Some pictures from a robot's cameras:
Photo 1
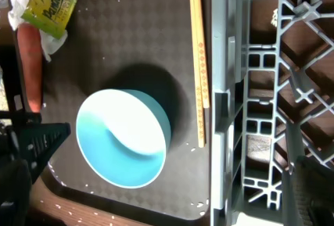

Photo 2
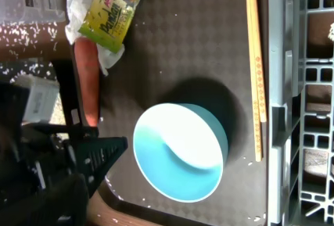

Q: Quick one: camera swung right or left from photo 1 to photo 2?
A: left
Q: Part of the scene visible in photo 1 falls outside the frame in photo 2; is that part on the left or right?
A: right
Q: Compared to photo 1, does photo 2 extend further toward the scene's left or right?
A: left
